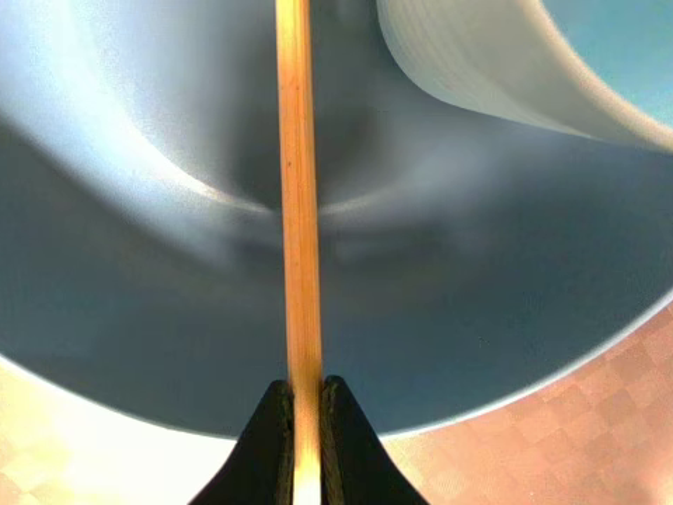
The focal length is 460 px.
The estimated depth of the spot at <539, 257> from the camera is 119 millimeters.
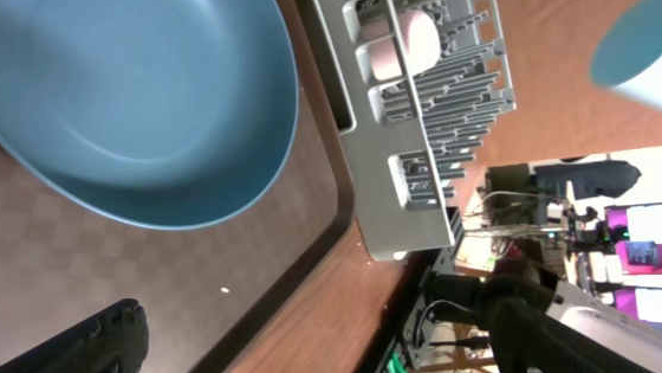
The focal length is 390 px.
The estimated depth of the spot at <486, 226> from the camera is 3654 millimeters.
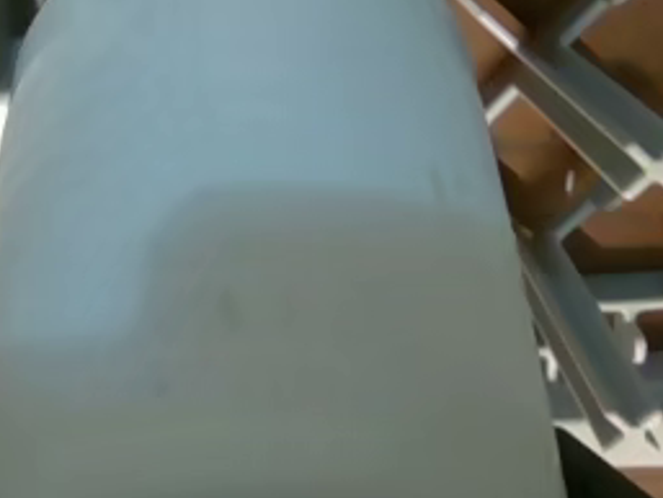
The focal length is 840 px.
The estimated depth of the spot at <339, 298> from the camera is 73 millimeters.
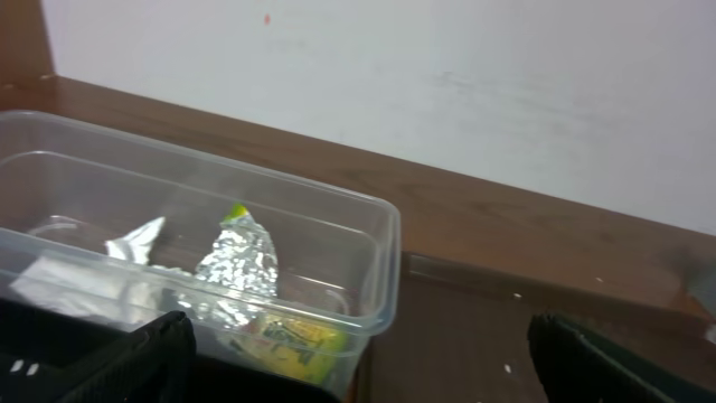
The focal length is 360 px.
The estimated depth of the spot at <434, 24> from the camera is 524 millimeters.
